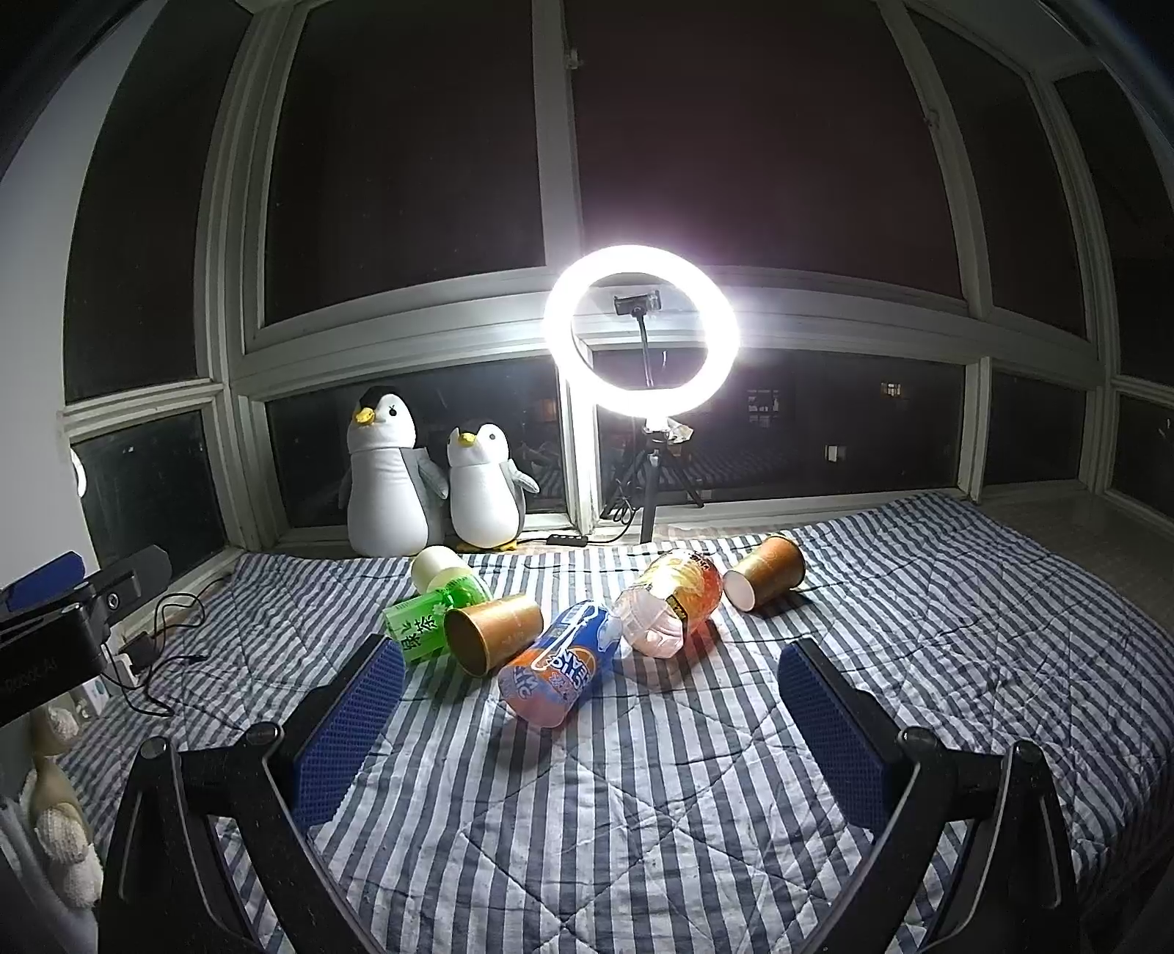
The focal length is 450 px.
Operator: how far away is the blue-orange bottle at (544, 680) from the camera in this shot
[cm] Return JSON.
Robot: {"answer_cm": 34.0}
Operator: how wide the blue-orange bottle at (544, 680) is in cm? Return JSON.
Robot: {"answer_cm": 6.0}
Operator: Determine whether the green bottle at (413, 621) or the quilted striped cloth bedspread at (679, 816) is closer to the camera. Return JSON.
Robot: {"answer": "quilted striped cloth bedspread"}
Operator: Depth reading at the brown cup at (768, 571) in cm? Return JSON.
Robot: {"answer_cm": 49.6}
